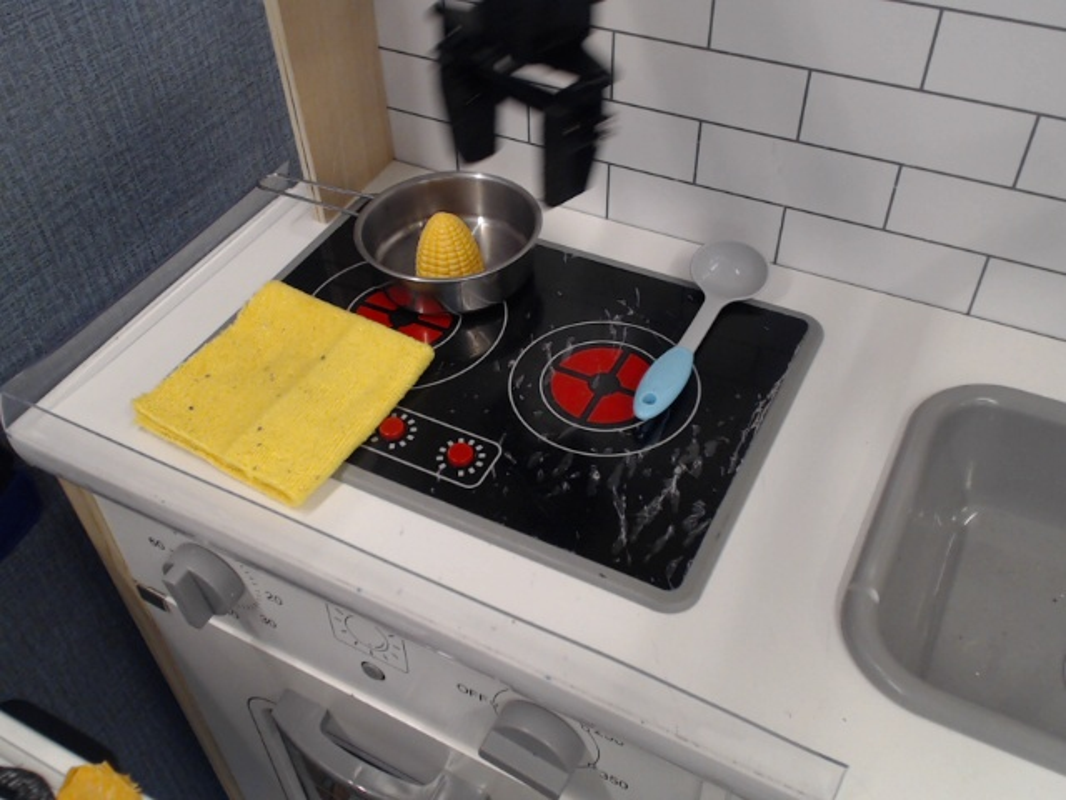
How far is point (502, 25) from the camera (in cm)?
41.5
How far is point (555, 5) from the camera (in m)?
0.415
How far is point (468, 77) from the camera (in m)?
0.456
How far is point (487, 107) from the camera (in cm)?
47.3
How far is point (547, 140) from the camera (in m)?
0.424
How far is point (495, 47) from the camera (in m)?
0.421
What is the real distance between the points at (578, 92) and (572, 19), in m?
0.038
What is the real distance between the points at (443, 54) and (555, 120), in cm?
7.4
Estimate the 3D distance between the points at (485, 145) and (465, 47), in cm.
4.9
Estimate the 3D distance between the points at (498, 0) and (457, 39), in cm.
5.0
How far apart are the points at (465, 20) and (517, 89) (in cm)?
4.0
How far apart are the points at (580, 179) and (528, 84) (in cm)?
4.7
